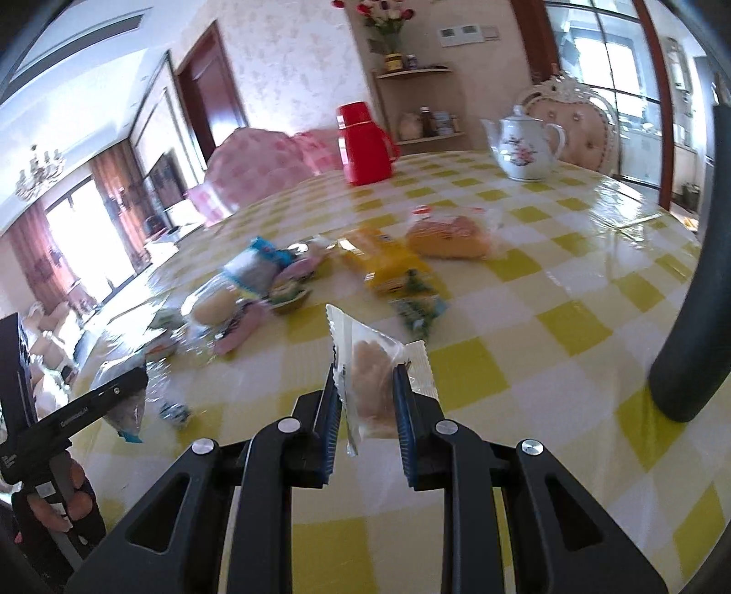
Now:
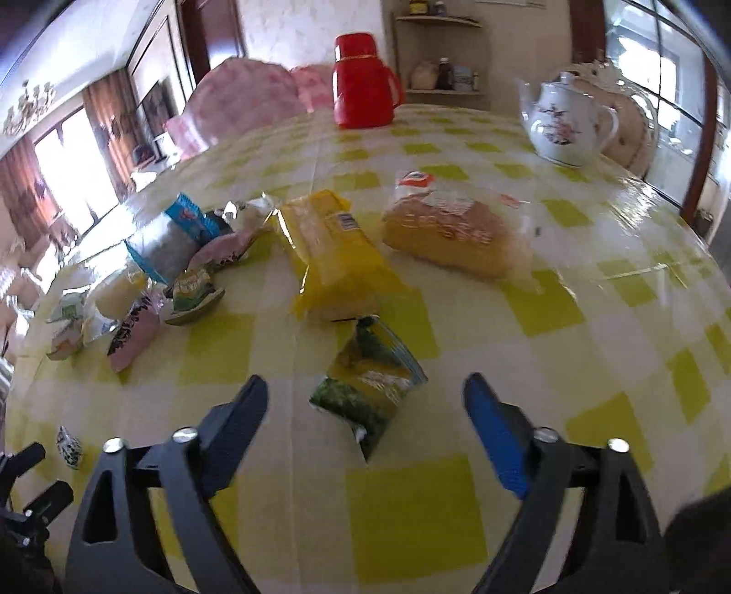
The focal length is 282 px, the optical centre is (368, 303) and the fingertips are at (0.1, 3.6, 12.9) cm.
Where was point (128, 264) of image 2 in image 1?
[225, 281]
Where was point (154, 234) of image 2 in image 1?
[242, 263]
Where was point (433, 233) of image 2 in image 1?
[437, 237]
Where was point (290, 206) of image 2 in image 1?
[346, 235]
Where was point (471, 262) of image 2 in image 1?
[463, 250]
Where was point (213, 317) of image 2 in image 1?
[303, 309]
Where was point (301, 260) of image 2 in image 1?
[365, 260]
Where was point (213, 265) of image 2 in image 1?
[296, 279]
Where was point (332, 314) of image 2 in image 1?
[389, 286]
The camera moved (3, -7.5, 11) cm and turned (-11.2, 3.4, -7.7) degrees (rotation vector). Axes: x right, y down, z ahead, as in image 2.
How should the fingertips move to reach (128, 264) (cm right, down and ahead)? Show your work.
Match in image 1: (225, 281)
Lens distortion: too large to triangulate
Estimated depth: about 18.6 cm
Right of the camera: about -22.0 cm
Down from the camera: about -3.6 cm
From the fingertips = (right, down, depth) - fingertips = (-22.0, -3.6, 18.6) - (0.1, 3.6, 12.9) = (-22.1, -7.2, 5.7) cm
Is that point where the fingertips would close? no
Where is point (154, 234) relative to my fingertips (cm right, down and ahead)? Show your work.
Match in image 1: (242, 263)
Lens distortion: too large to triangulate
Estimated depth: about 19.8 cm
Right of the camera: about -19.6 cm
Down from the camera: about -6.4 cm
From the fingertips = (right, down, depth) - fingertips = (-19.6, -6.4, 19.8) - (0.1, 3.6, 12.9) = (-19.7, -10.0, 6.9) cm
Is that point where the fingertips would close? no
